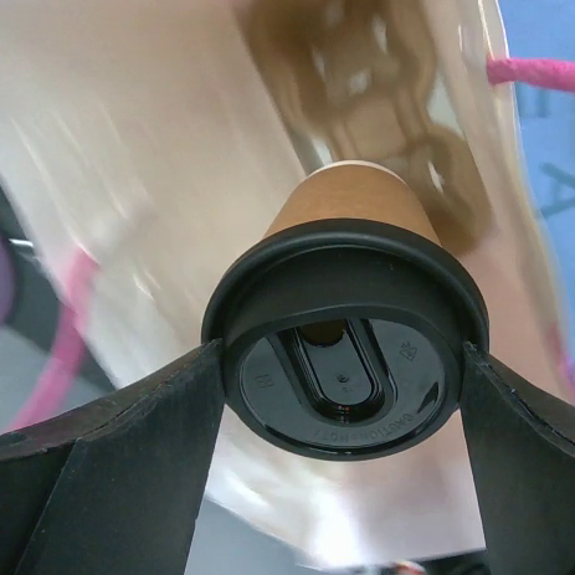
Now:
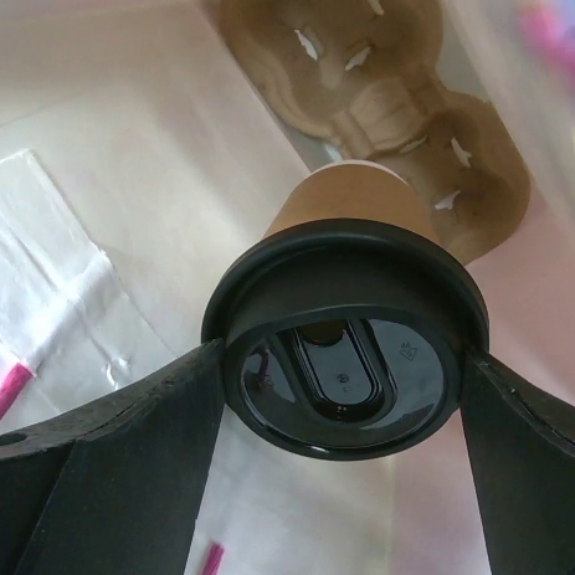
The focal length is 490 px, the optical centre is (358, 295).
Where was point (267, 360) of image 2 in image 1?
moved
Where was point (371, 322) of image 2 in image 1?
moved
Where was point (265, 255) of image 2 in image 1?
moved
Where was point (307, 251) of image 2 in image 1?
moved
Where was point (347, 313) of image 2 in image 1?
moved
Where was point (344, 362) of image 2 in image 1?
moved
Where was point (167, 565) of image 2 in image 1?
on the gripper
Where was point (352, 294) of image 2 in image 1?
moved
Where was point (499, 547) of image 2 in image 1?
on the gripper
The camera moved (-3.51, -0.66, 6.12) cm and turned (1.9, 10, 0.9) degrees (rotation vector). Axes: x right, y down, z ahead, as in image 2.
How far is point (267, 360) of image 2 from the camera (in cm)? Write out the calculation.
Same point in image 1: it moved, so can't triangulate
Depth by eye ≈ 14.2 cm
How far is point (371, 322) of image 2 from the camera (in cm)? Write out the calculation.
Same point in image 1: it moved, so can't triangulate
Depth by eye ≈ 13.3 cm
